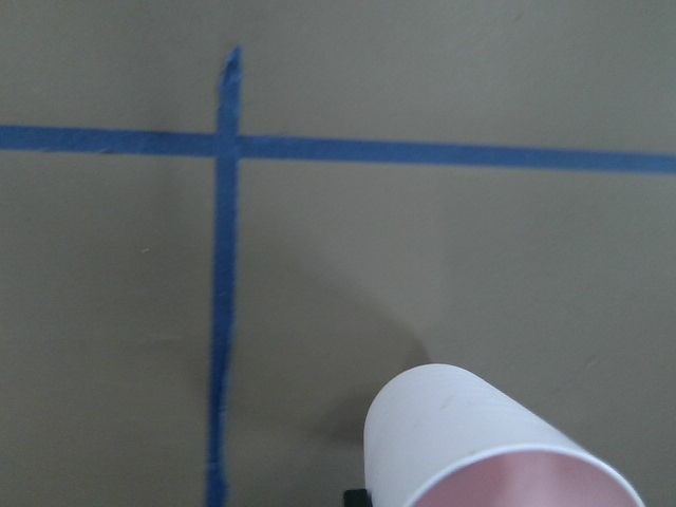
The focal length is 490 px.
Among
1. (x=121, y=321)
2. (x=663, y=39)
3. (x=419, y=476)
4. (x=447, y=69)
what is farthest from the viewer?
(x=663, y=39)

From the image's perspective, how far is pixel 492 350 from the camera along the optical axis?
0.773 ft

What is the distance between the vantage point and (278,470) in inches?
8.60

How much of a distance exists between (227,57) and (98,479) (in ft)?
0.613

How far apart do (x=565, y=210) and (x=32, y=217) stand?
0.240 meters

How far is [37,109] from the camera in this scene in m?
0.198

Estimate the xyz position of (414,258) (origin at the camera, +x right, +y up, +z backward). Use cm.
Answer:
(3.5, -0.1, -22.8)

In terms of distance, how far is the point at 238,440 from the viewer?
21.5 cm

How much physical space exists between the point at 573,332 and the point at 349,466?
0.417ft

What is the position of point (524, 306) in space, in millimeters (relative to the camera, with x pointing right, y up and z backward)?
(90, -24, -238)

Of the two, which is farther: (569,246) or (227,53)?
(569,246)

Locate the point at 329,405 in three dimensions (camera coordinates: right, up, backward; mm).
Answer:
(-4, -67, -222)

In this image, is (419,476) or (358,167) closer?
(419,476)

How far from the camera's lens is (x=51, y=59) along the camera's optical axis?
0.652ft

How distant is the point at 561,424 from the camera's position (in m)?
0.243

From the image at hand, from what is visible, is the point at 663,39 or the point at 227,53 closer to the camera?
the point at 227,53

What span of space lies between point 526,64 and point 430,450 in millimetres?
185

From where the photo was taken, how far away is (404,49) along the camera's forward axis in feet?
0.738

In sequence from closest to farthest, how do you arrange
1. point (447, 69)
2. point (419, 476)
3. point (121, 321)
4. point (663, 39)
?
point (419, 476) → point (121, 321) → point (447, 69) → point (663, 39)

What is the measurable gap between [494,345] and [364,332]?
65 mm

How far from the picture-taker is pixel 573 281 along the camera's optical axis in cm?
24.3

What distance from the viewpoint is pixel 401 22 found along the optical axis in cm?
22.4

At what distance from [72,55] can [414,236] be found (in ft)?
0.537
